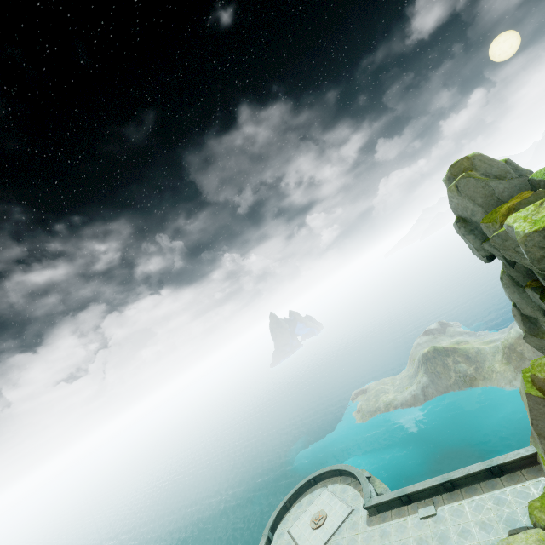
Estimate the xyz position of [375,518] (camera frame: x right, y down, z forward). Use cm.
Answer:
(890, 2114, 2345)

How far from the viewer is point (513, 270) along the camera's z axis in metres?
15.8

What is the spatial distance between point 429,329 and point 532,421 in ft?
191

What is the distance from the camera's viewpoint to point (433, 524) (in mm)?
20047

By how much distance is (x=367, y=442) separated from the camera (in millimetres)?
55438

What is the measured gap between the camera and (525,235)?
9.62m

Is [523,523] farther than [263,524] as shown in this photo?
No

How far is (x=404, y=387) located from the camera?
6062 cm

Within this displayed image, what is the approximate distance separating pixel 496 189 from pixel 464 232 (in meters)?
2.91

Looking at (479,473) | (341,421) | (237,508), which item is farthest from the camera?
(237,508)

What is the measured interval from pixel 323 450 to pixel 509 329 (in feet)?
157

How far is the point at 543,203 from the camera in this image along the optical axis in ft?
33.0

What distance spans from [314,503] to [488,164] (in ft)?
115

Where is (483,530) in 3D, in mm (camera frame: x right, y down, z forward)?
(13837, 16912, 17891)

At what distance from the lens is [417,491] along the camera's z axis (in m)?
22.4

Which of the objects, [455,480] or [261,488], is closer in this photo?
[455,480]

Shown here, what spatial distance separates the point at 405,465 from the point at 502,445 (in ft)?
47.9

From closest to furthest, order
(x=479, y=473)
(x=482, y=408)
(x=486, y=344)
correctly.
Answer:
(x=479, y=473)
(x=482, y=408)
(x=486, y=344)

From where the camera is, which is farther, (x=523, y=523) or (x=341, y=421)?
(x=341, y=421)

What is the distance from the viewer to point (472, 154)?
643 inches

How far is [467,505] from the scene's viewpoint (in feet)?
65.3

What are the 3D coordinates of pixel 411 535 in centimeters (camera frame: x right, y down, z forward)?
(1039, 1961, 2034)

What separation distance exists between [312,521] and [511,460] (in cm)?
1890
